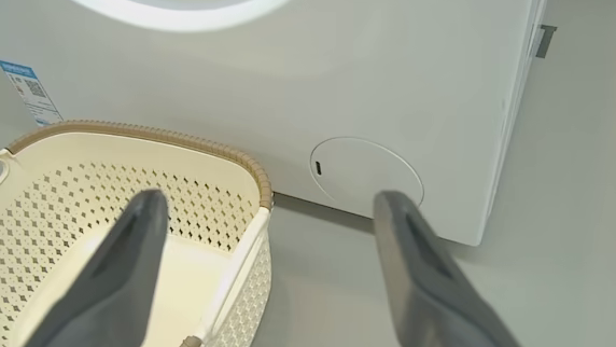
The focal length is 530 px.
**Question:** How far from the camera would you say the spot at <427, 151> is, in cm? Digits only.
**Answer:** 40.8

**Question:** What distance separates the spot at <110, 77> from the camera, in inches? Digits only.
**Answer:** 19.5

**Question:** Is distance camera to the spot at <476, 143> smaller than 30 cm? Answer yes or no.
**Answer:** no

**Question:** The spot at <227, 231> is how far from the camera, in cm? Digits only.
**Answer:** 47.3

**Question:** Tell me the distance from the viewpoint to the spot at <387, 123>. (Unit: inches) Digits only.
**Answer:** 15.9

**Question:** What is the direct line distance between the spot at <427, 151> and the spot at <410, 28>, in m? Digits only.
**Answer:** 0.101

